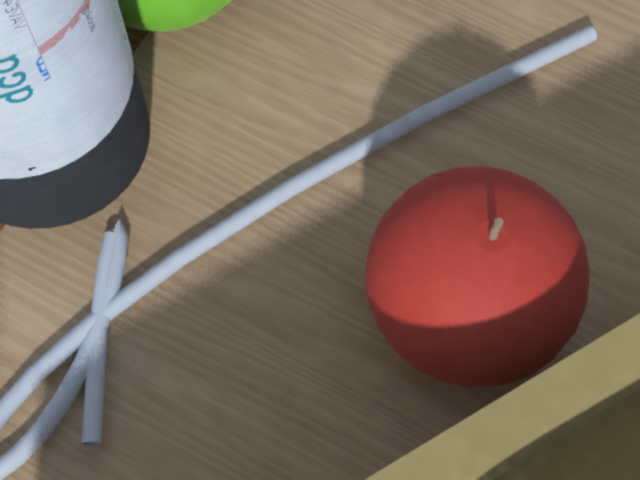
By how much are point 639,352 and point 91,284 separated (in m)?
0.185

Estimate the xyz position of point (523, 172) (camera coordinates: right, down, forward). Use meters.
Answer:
(0.074, -0.025, 0.371)

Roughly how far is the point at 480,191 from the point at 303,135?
9.7 centimetres

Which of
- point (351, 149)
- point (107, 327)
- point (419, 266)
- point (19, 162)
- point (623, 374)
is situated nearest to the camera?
point (623, 374)

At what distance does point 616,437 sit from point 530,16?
16.7cm

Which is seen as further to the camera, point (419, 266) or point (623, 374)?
point (419, 266)

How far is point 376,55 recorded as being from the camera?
0.390 m

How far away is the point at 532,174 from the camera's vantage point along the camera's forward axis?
0.371 meters

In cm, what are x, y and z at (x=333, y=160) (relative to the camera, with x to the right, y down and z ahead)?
(0.5, -2.9, 36.5)

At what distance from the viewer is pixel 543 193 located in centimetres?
30.7

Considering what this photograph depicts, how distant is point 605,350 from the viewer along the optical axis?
0.876 feet

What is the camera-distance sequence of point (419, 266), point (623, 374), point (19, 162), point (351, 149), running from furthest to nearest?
point (351, 149), point (19, 162), point (419, 266), point (623, 374)

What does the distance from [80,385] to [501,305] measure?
14.1cm

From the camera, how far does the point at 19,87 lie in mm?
280

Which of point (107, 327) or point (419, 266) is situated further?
point (107, 327)

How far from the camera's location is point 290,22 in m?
0.395

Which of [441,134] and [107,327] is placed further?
[441,134]

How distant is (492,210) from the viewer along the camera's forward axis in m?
0.295

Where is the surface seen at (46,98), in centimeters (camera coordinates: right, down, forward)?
(-7.8, -4.0, 29.1)

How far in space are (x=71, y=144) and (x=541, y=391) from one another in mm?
161

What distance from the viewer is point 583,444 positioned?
33.0 centimetres

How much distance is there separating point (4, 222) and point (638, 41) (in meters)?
0.248

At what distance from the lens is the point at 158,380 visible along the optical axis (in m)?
0.339
